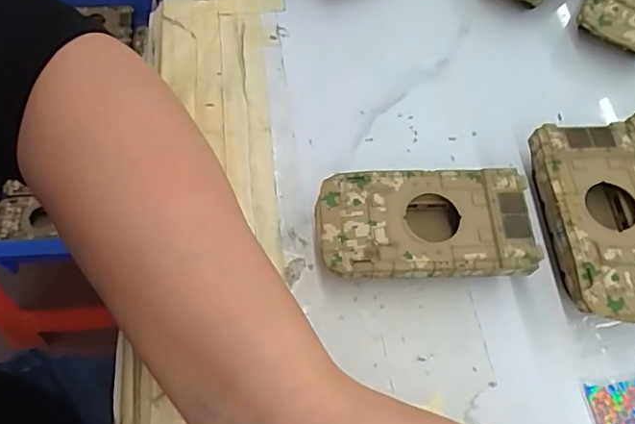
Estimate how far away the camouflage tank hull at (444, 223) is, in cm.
25.9
